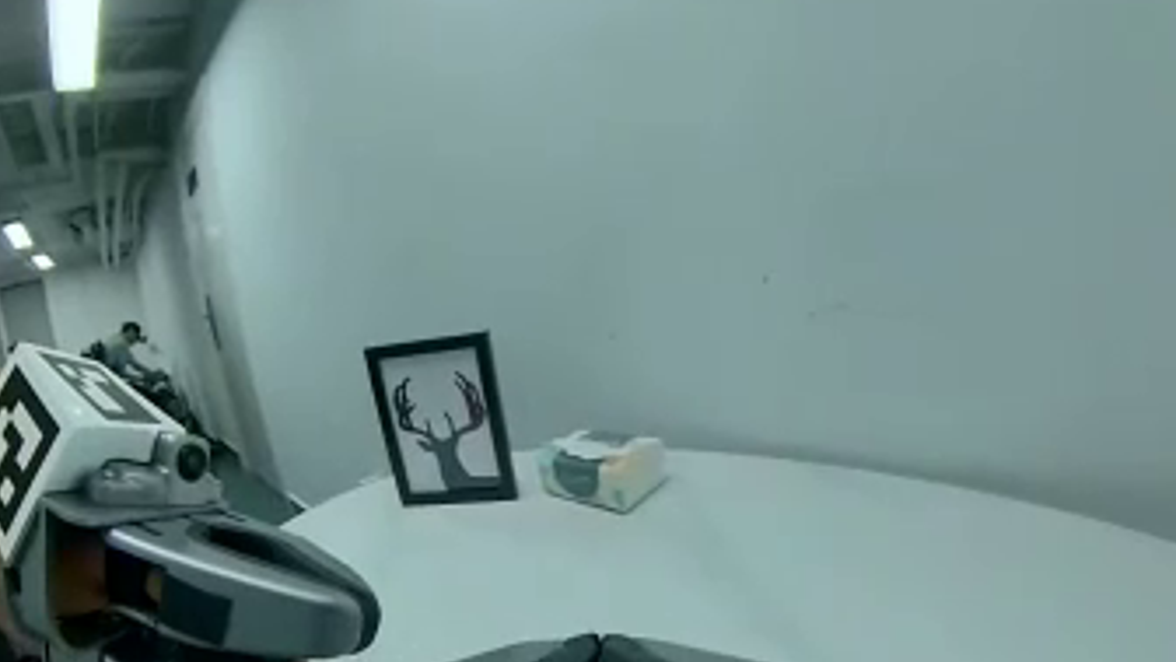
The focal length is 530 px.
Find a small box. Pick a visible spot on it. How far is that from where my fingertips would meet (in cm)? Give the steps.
Where the fingertips would meet: pixel (573, 637), depth ≈ 10.7 cm
Small box: pixel (614, 474), depth ≈ 54.3 cm
Forward = object depth − fingertip depth = 54.3 − 10.7 = 43.6 cm
Right of the fingertips ≈ 1.5 cm
Down from the fingertips ≈ 3.6 cm
Straight-line distance = √(forward² + right² + down²) = √(43.6² + 1.5² + 3.6²) = 43.8 cm
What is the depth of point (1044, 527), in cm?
39.4
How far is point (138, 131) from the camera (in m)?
2.58
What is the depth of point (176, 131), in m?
2.41
